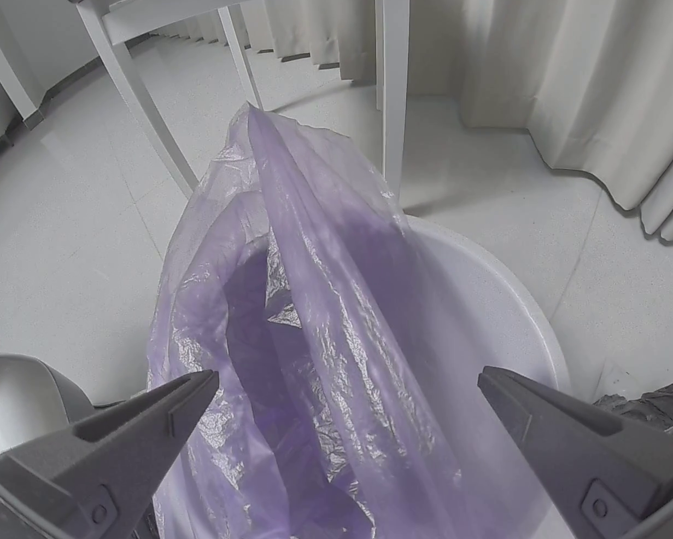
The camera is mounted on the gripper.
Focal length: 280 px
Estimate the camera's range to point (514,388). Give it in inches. 3.0
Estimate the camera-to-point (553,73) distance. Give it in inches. 14.8
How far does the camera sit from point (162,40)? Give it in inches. 60.9
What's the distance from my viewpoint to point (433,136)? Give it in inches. 22.3
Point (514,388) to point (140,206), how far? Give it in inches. 29.3
